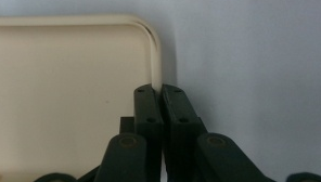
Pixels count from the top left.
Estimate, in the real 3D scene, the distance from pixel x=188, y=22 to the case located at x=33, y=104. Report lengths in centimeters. 8.9 centimeters
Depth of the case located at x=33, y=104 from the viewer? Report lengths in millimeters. 118 millimeters
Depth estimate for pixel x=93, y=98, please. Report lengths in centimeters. 11.1 centimeters
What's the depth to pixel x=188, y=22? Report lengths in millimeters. 112 millimeters
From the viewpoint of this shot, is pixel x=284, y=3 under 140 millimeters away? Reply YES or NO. YES
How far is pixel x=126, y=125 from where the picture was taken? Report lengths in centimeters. 9.0 centimeters
